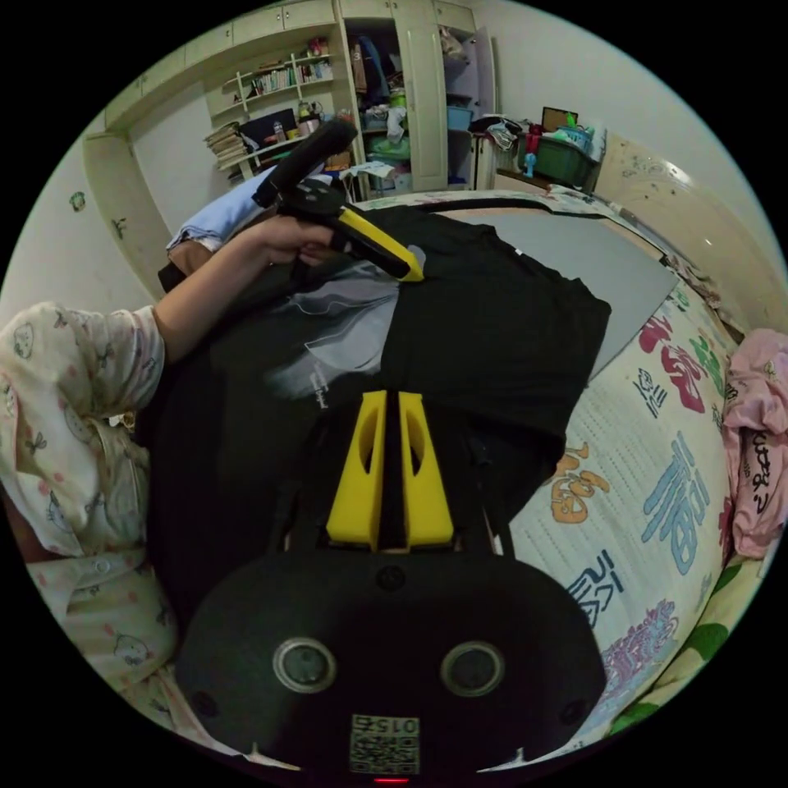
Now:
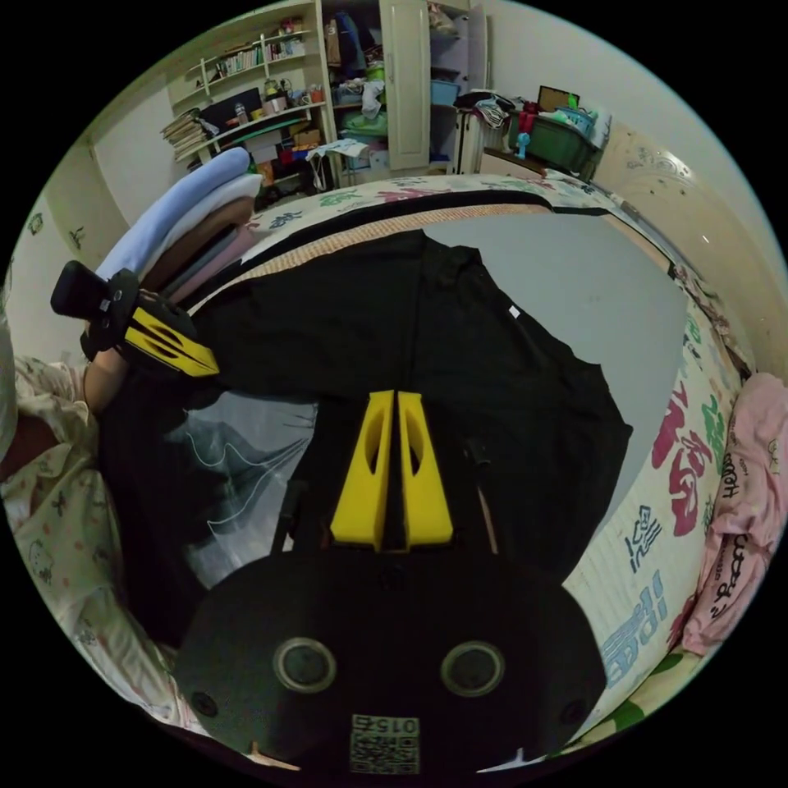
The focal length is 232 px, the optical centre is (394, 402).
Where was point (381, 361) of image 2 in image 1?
[436, 267]
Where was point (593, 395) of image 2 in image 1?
[576, 289]
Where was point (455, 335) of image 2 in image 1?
[481, 260]
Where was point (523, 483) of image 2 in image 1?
[536, 319]
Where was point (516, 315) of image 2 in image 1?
[519, 254]
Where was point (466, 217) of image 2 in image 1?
[483, 214]
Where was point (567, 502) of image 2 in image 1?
[570, 331]
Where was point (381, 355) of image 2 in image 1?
[436, 265]
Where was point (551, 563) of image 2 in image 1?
[572, 364]
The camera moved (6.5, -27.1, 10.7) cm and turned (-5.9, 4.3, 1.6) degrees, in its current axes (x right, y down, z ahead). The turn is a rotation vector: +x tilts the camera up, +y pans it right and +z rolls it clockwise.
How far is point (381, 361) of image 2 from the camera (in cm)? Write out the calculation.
Match in image 1: (436, 267)
Lens distortion: too large to triangulate
Depth by eye ≈ 29.8 cm
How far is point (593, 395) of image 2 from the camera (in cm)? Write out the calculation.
Match in image 1: (576, 289)
Lens distortion: too large to triangulate
Depth by eye ≈ 25.2 cm
